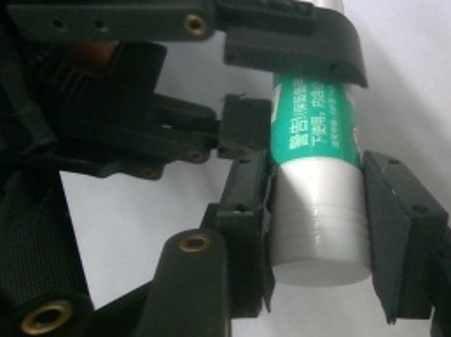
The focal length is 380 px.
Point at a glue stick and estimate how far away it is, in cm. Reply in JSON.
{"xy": [317, 238], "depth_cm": 7.3}
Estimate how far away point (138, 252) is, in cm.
21.2
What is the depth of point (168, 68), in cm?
25.2
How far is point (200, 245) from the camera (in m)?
0.07
